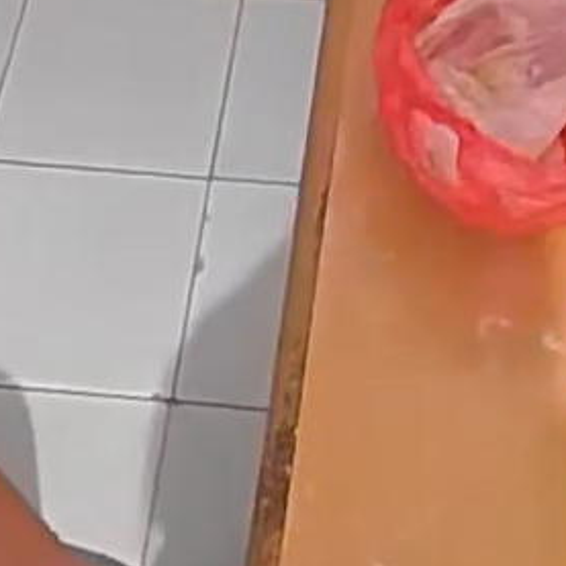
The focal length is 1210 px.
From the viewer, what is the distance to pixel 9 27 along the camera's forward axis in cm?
163.2

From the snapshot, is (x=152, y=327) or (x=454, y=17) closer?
(x=454, y=17)

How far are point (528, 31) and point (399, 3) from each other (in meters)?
0.072

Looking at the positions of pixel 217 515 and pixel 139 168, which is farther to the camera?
pixel 139 168

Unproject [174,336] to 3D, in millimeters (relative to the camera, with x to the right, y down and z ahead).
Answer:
(-127, 62, 1443)

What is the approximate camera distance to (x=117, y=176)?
1.528 m

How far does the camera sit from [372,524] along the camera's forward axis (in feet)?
2.037

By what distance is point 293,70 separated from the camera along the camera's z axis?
1.556 m

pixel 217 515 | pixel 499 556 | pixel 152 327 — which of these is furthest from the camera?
pixel 152 327

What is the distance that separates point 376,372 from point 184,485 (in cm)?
72.5

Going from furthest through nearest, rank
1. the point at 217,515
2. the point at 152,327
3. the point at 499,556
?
the point at 152,327
the point at 217,515
the point at 499,556

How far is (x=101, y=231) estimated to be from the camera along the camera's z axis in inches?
59.44

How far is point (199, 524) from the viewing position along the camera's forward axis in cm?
131.6

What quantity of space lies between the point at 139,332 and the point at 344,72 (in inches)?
30.46

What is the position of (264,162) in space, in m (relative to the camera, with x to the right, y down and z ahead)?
(-0.023, -0.151, 1.507)

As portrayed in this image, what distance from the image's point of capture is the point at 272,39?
1579 mm

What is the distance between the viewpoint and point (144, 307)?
1.461 m

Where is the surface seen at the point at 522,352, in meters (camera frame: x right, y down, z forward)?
(0.131, 0.038, 0.657)

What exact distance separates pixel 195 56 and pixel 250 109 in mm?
124

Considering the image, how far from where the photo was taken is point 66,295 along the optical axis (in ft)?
4.834

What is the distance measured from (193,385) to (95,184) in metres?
0.301

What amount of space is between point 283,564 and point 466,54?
0.973ft

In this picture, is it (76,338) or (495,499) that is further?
(76,338)
